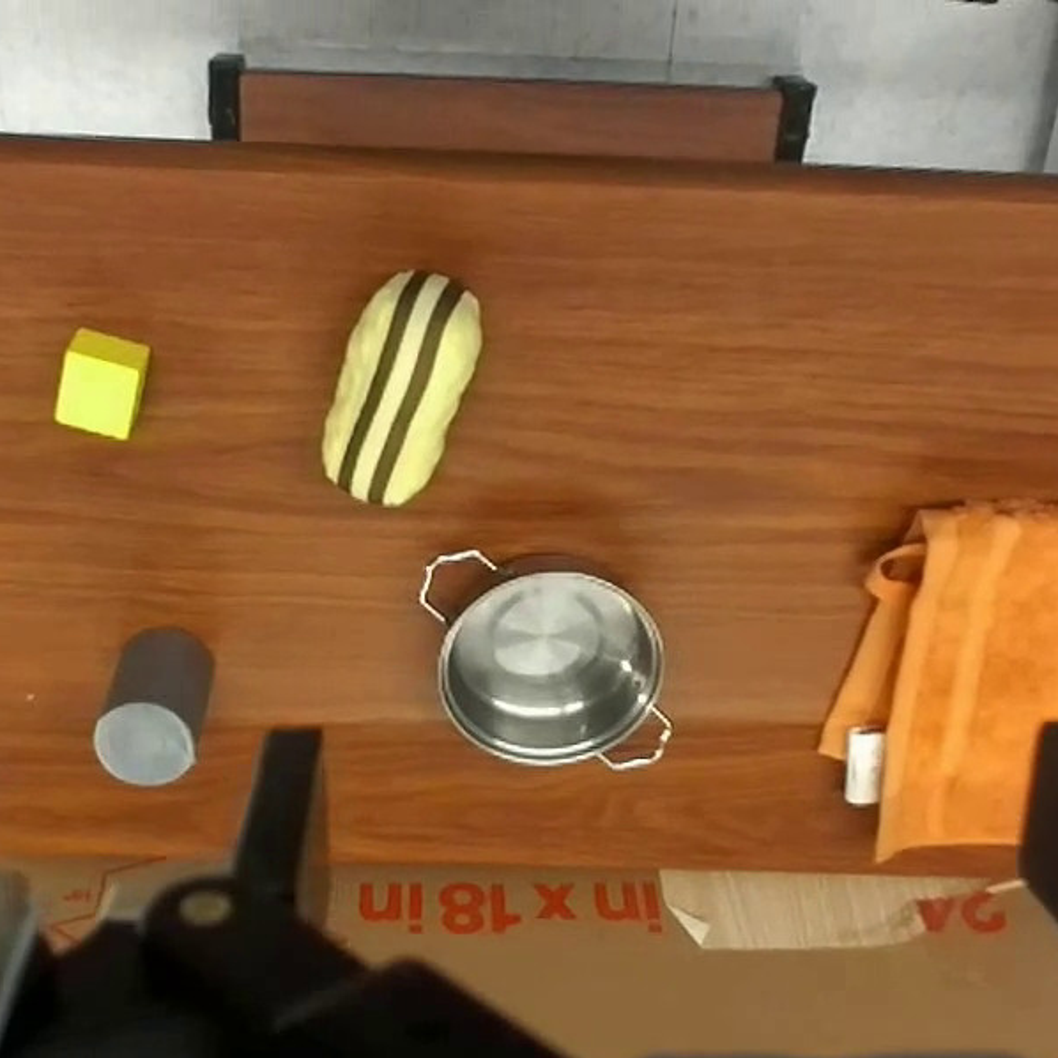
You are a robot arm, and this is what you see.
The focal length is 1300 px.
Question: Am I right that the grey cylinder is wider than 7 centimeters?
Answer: no

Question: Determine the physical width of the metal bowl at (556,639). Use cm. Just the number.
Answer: 10.0

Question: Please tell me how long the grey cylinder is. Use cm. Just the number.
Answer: 7.3

